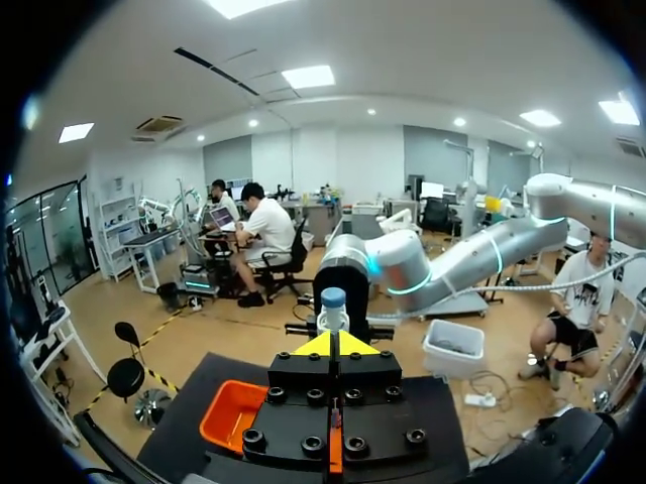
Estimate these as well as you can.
Work out how far the surface at (192, 100) is from the camera's viewpoint. Report lengths in feet. No need to be exact. Answer: Around 6 feet
The surface at (217, 174) or the surface at (497, 305): which one is nearer the camera? Answer: The surface at (497, 305)
Work out which of the surface at (170, 124) and the surface at (329, 70) is closer to the camera. Answer: The surface at (329, 70)
